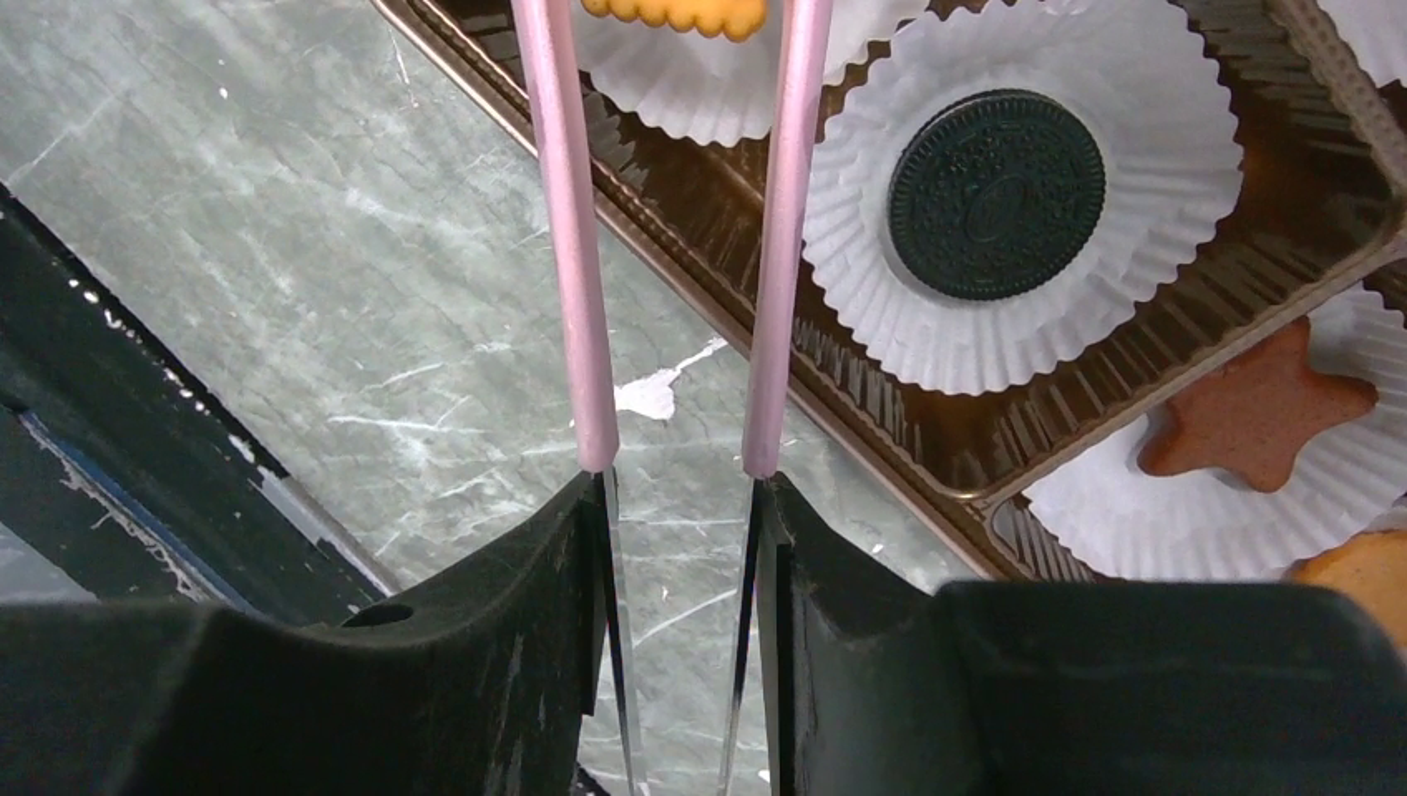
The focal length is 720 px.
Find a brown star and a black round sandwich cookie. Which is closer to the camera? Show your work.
Brown star: pixel (1261, 415), depth: about 17.6 cm
Black round sandwich cookie: pixel (996, 171), depth: about 15.4 cm
Comparison: 15.4 < 17.6
Closer: black round sandwich cookie
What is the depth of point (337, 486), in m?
0.246
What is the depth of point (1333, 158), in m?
0.124
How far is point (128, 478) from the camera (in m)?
0.254
